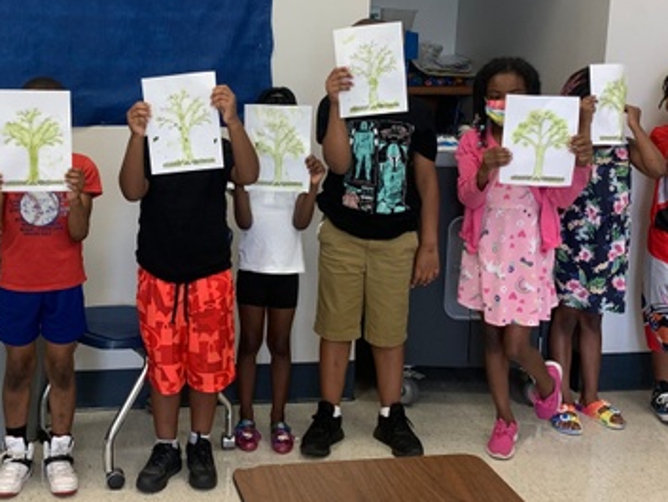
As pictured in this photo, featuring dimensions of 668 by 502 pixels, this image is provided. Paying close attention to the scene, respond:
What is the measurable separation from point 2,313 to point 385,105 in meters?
1.38

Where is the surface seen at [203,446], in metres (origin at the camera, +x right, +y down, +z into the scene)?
(-0.44, 0.64, 3.13)

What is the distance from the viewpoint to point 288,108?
3.00 meters

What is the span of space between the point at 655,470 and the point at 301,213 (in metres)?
1.51

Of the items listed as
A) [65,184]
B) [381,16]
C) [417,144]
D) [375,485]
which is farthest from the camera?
[381,16]

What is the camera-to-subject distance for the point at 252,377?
3383 mm

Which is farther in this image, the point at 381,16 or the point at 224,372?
the point at 381,16

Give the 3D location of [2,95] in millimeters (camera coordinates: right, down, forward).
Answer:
(-966, -452, 2643)

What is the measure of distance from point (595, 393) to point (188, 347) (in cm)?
174

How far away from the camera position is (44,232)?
2.87 metres

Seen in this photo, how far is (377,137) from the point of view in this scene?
10.4ft

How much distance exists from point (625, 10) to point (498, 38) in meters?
0.95

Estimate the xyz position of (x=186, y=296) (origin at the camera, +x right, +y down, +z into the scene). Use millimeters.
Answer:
(-466, 143, 2946)

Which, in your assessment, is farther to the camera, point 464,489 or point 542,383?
point 542,383

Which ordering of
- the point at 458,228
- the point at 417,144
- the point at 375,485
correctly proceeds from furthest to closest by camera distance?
the point at 458,228, the point at 417,144, the point at 375,485

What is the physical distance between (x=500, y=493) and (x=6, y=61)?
2.48 meters

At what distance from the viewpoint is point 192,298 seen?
9.67 ft

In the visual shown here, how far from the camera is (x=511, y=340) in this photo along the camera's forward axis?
3.51m

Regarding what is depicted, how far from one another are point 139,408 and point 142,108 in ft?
4.79

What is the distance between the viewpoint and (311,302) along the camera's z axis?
12.5 ft

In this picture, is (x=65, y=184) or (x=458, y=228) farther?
(x=458, y=228)

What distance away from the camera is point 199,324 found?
2.96 meters

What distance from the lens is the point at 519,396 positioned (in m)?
4.06
